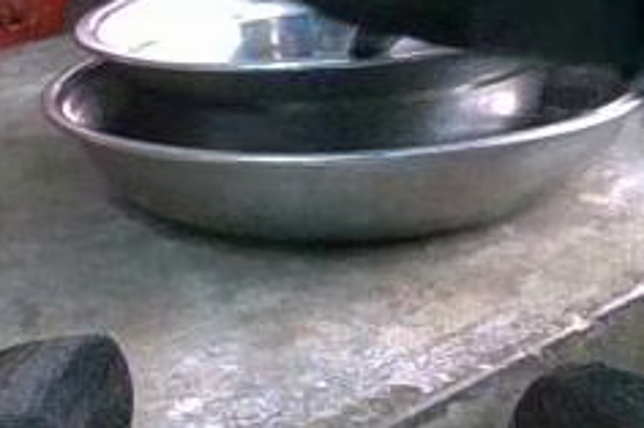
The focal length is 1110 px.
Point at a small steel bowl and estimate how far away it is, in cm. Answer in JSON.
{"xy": [446, 159], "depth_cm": 23.2}
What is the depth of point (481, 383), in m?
0.205
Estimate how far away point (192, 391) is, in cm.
20.7
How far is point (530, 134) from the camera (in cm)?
23.6
